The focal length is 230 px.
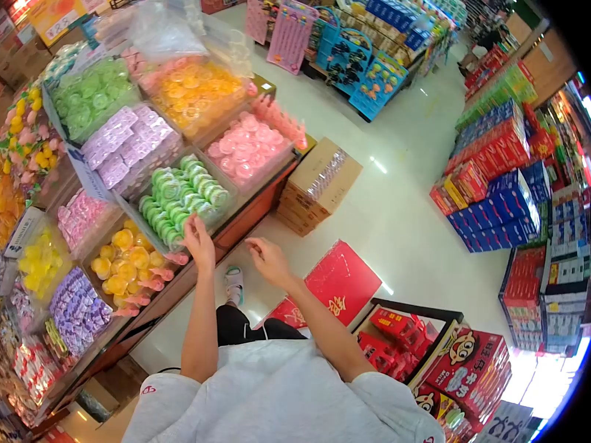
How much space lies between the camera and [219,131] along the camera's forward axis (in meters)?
0.73

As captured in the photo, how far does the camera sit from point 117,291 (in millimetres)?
533

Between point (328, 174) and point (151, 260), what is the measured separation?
30.69 inches

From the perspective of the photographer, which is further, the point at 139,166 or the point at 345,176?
the point at 345,176

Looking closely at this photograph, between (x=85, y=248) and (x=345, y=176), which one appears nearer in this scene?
(x=85, y=248)

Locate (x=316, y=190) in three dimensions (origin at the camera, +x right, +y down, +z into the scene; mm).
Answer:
(90, -130, 965)

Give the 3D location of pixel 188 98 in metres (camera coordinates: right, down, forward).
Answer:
(-0.358, -0.430, 0.641)

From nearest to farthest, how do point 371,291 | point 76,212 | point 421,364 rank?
point 76,212 → point 421,364 → point 371,291

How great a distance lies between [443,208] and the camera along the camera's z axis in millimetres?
1730

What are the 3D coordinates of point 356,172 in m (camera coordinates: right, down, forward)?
(0.286, -0.224, 1.016)

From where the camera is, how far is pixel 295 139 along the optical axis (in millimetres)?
787

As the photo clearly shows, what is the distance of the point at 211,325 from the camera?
1.400 ft

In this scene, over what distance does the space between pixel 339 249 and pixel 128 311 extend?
1297mm

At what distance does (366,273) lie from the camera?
5.061ft

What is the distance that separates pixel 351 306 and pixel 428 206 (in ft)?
3.65

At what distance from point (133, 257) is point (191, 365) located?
41.1 centimetres

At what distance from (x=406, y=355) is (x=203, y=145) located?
5.984 feet

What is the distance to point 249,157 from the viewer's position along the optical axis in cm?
72.6

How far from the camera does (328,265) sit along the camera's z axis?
1.49 metres

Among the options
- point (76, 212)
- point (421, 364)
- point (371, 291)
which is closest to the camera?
point (76, 212)

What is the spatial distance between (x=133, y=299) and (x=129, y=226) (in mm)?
248

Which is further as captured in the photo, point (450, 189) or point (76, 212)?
point (450, 189)

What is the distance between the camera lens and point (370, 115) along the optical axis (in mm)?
1638
